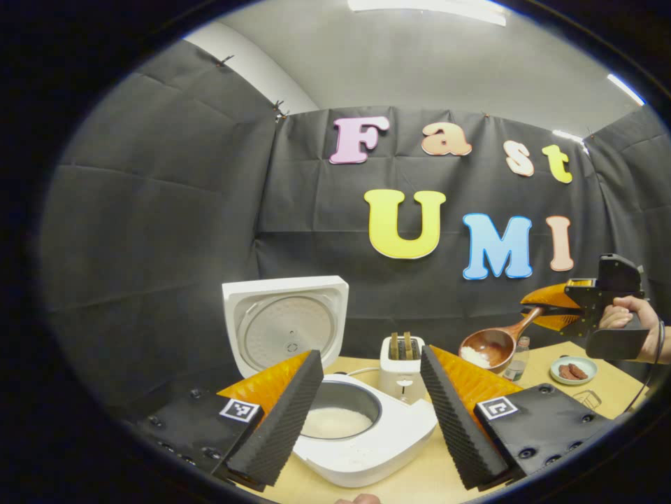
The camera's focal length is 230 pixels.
does the spot at pixel x=244, y=122 exceed 25 in in distance from the camera
Answer: yes
The spot at pixel x=488, y=399 vs the spot at pixel x=202, y=168, which is nearer the lens?
Answer: the spot at pixel x=488, y=399
How far does the spot at pixel x=340, y=339 sit from the spot at pixel x=237, y=152?
Answer: 38.9 in
Could you estimate how far the spot at pixel x=387, y=154 is from the camera?
Answer: 37.9 in
Looking at this photo, what's the depth of the spot at pixel x=443, y=156?
Answer: 35.0 in
depth from camera for the spot at pixel x=237, y=152
Answer: 35.0 in
At what distance from the camera does the spot at pixel x=340, y=339 appear?
Answer: 20.2 in
Estimate, in the real 3D scene, the distance from the spot at pixel x=387, y=154 to the spot at pixel x=244, y=122.
Answer: 29.7 in
